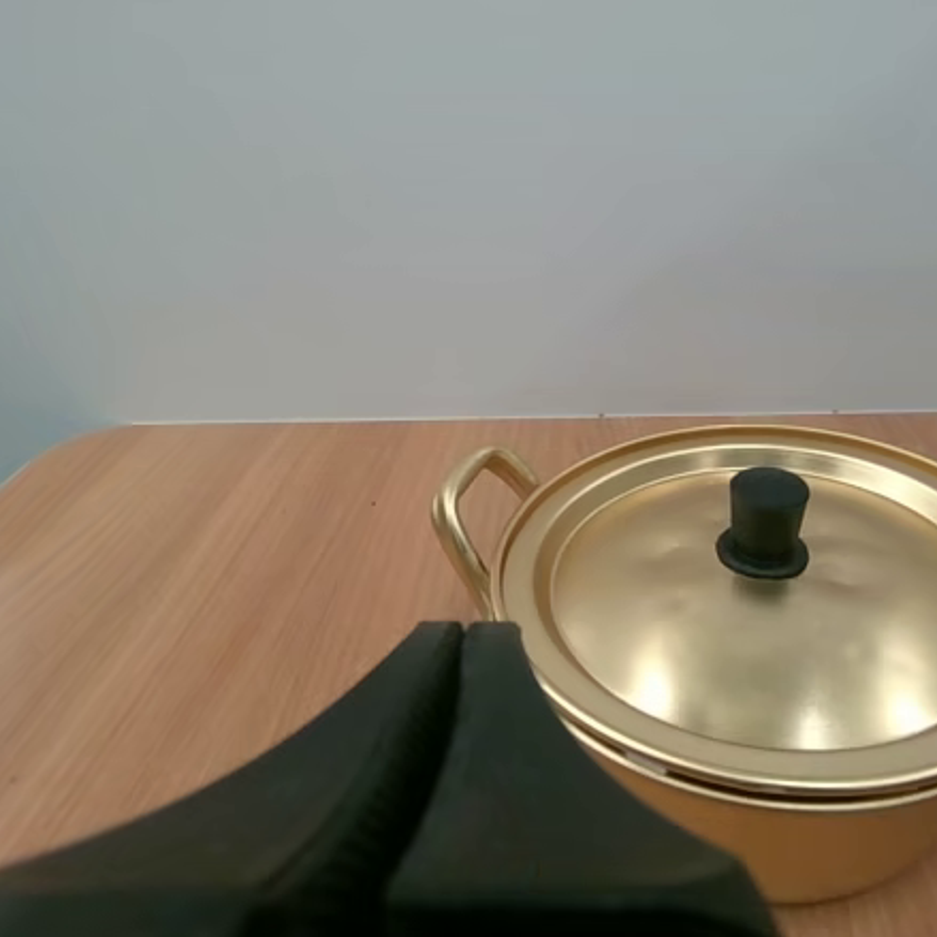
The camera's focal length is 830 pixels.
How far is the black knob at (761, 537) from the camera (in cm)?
23.9
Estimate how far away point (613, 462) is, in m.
0.300
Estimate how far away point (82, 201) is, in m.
0.447
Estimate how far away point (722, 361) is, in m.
0.474
